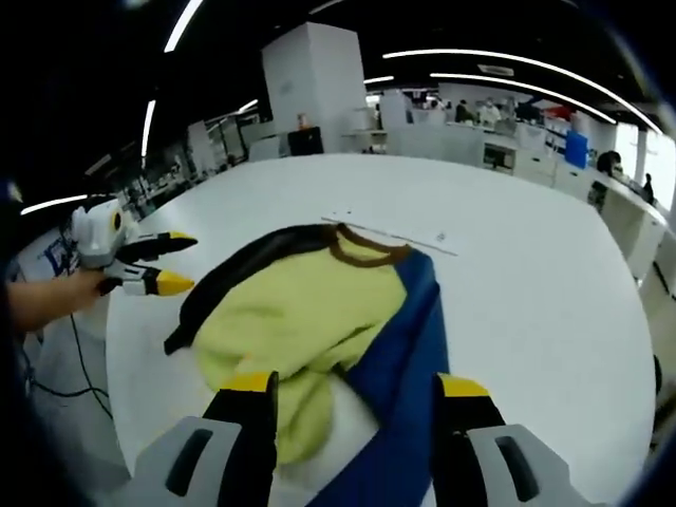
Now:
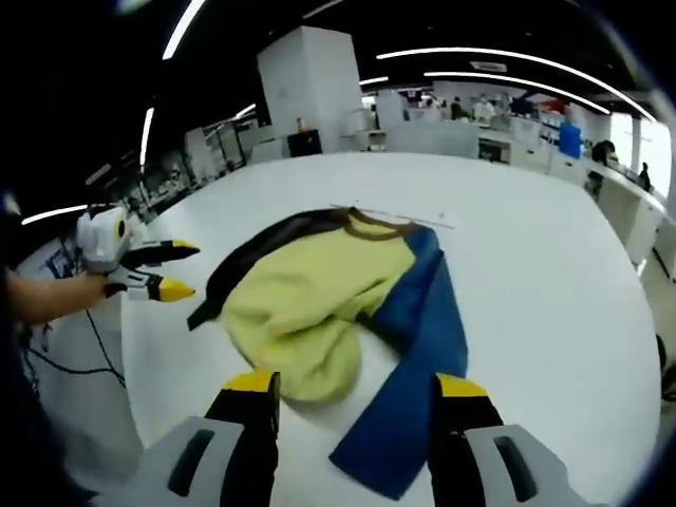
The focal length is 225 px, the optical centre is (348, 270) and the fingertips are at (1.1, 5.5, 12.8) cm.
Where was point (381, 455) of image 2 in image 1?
out of view
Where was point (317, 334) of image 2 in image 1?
[287, 389]
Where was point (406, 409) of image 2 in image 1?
[381, 480]
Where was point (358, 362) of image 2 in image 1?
[331, 421]
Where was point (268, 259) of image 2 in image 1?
[243, 286]
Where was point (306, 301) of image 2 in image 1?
[283, 341]
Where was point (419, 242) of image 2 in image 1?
[413, 273]
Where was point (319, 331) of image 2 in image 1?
[289, 385]
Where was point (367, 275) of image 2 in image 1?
[350, 313]
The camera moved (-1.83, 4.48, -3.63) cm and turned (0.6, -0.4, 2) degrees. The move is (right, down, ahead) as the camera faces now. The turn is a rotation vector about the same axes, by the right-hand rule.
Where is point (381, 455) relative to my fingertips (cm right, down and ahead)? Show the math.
Match in image 1: out of view, so can't triangulate
Depth by eye ≈ 12.0 cm
Right of the camera ≈ 2.3 cm
Down from the camera ≈ 13.2 cm
Offset = (right, down, depth) − fingertips = (2.3, 13.2, 12.0) − (1.1, 5.5, 12.8) = (1.2, 7.7, -0.8) cm
If I closed now, would that point be between the fingertips? no
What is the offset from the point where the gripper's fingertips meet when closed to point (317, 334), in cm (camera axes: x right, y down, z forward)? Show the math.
Match in image 1: (287, 389)
Lens distortion: too large to triangulate
Depth by eye ≈ 20.6 cm
Right of the camera ≈ -3.0 cm
Down from the camera ≈ 6.0 cm
Offset = (right, down, depth) − fingertips = (-3.0, 6.0, 20.6) − (1.1, 5.5, 12.8) = (-4.1, 0.5, 7.8) cm
If I closed now, would that point be between the fingertips? no
